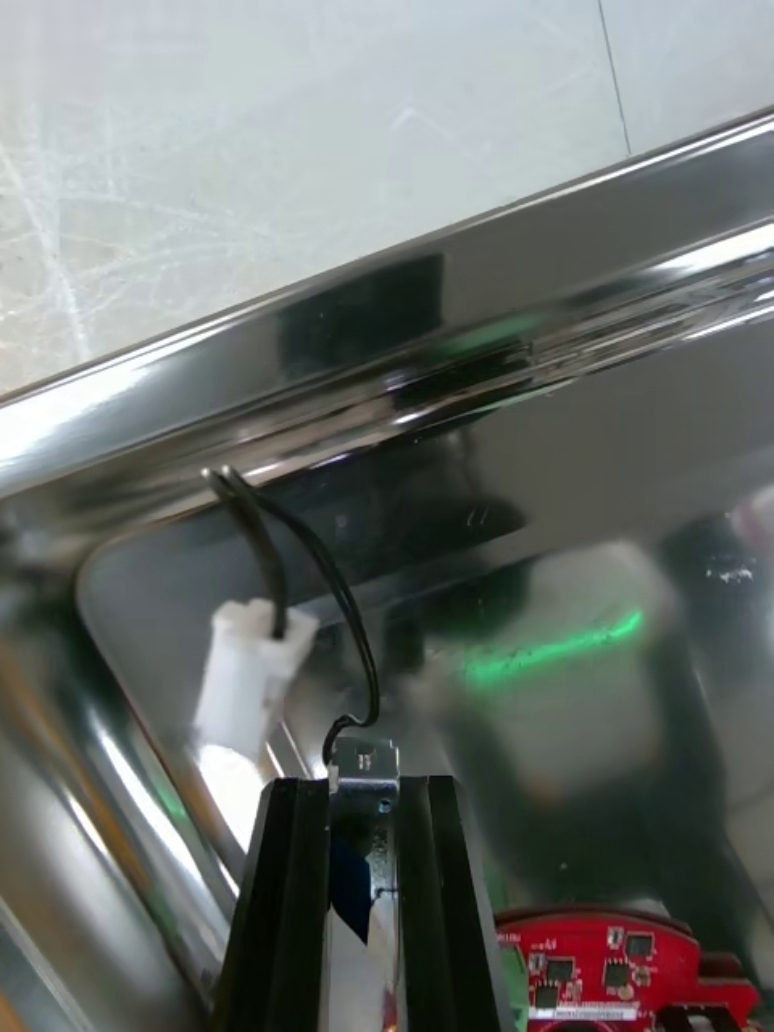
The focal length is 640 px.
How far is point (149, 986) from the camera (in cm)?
13.0
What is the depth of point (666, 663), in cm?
12.6
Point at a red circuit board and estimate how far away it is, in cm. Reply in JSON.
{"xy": [608, 969], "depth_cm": 14.6}
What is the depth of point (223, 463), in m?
0.110
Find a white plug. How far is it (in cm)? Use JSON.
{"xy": [245, 682], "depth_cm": 12.6}
